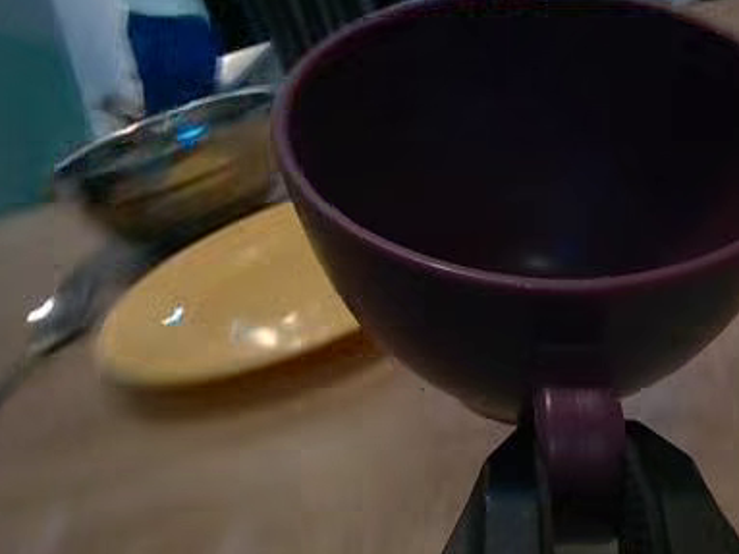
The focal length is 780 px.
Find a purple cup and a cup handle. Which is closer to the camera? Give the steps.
Purple cup: pixel (548, 184), depth ≈ 16.3 cm
Cup handle: pixel (577, 423), depth ≈ 9.6 cm
Depths: 9.6 < 16.3
Closer: cup handle
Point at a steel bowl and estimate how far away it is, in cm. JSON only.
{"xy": [184, 172], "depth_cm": 46.2}
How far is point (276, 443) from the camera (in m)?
0.28
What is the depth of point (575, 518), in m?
0.10
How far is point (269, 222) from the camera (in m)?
0.44
